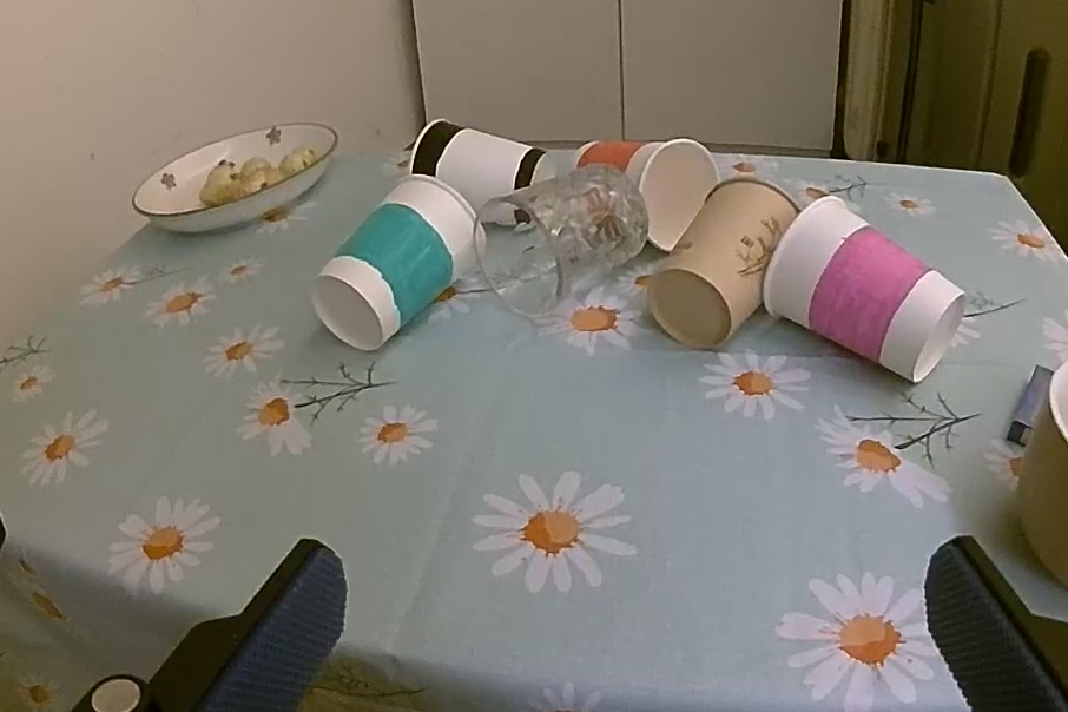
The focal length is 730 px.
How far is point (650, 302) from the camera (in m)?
0.392
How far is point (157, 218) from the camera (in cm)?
51.3
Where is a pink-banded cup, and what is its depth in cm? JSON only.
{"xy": [862, 285], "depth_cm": 34.4}
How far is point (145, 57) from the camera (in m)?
0.794
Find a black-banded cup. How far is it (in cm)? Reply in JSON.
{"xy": [475, 158], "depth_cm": 49.1}
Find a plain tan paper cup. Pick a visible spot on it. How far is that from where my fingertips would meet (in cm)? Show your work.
Where the fingertips would meet: pixel (635, 550), depth ≈ 12.9 cm
Plain tan paper cup: pixel (718, 279), depth ≈ 36.1 cm
Forward = object depth - fingertip depth = 36.1 - 12.9 = 23.2 cm
Right of the fingertips ≈ 4.3 cm
Down from the fingertips ≈ -7.2 cm
Distance = √(forward² + right² + down²) = √(23.2² + 4.3² + (-7.2)²) = 24.7 cm
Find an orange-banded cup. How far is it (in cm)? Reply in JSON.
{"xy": [654, 180], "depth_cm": 44.4}
